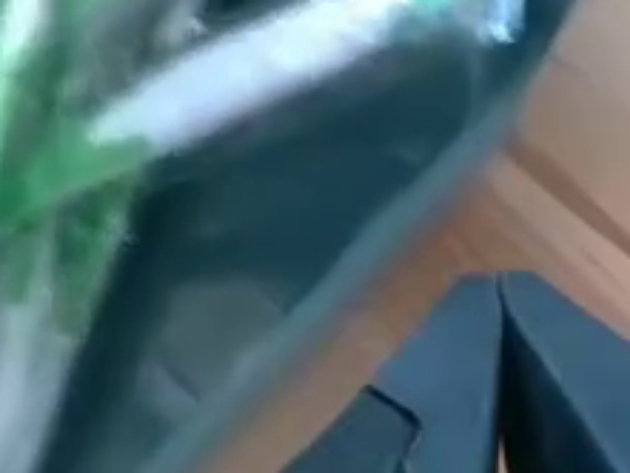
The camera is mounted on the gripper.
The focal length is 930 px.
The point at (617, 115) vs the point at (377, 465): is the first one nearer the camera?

no

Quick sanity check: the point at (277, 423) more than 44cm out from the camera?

no

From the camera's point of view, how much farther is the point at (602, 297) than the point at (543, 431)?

Subtracting the depth of the point at (543, 431) from that of the point at (602, 297) gives 10.1cm.

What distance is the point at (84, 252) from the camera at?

The depth of the point at (84, 252) is 16.6cm.

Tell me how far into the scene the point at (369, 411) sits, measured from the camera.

The distance from the camera to the point at (369, 411) comes out to 7.1cm.

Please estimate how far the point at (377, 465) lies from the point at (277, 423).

The Euclidean distance from the point at (377, 465) to the point at (277, 423) measures 12.6cm.

